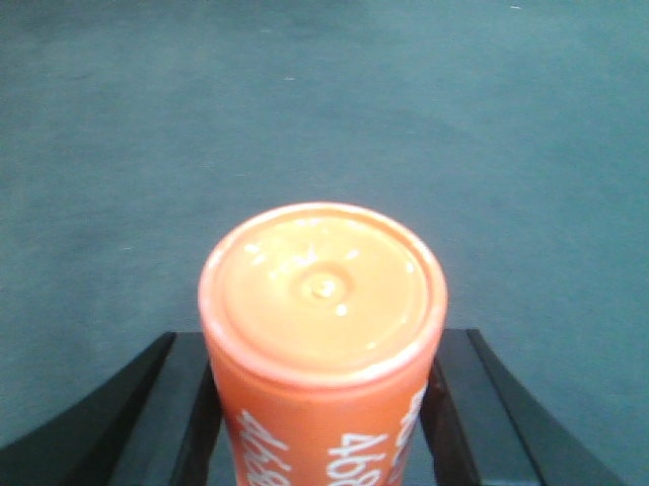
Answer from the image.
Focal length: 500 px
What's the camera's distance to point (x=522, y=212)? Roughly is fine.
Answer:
53 centimetres
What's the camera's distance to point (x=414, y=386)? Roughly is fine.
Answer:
9 centimetres
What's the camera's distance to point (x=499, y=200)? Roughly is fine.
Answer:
53 centimetres
